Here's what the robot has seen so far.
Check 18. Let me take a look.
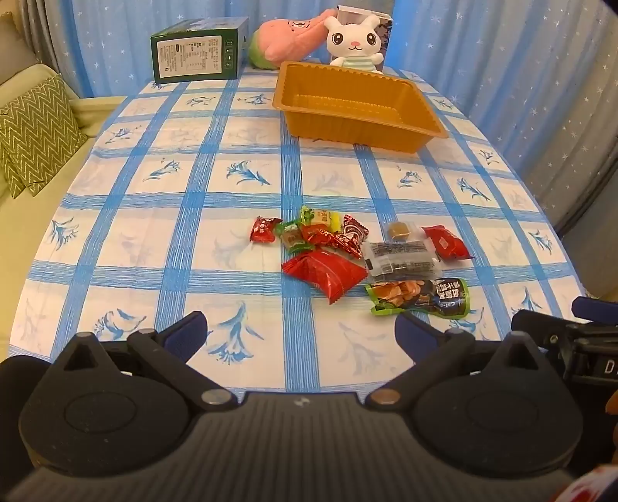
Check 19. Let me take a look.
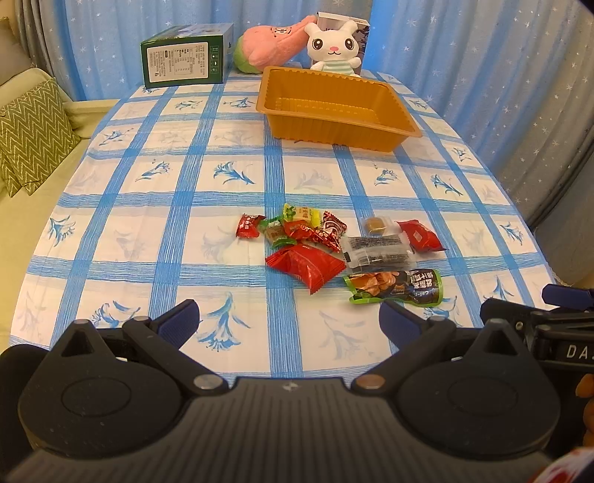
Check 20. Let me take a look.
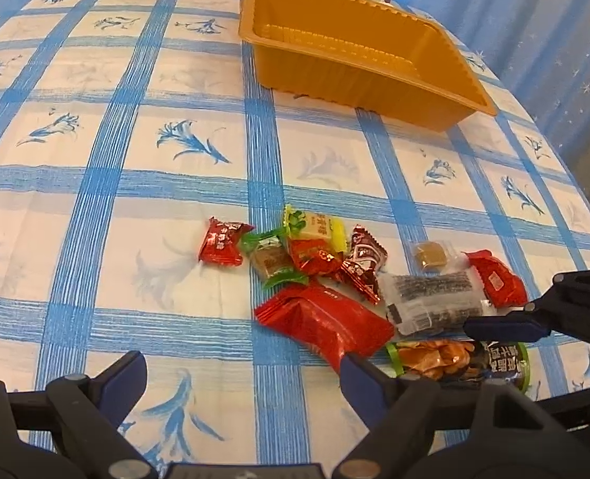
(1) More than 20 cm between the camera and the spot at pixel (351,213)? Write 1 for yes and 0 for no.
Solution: 1
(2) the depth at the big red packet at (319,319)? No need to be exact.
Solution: 20 cm.
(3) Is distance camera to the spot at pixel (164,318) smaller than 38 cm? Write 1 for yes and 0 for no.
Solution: 1
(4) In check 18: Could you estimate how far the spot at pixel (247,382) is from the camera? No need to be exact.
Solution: 22 cm.
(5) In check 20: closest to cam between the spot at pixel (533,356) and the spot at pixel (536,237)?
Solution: The spot at pixel (533,356).
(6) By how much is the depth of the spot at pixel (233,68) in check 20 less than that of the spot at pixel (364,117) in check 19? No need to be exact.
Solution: 15 cm.
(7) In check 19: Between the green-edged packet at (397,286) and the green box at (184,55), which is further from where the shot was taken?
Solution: The green box.
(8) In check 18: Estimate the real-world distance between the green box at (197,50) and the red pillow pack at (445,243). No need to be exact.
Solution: 62 cm.
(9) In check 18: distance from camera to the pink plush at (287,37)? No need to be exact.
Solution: 56 cm.
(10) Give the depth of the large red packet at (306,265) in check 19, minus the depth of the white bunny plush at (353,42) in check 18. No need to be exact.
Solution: -25 cm.
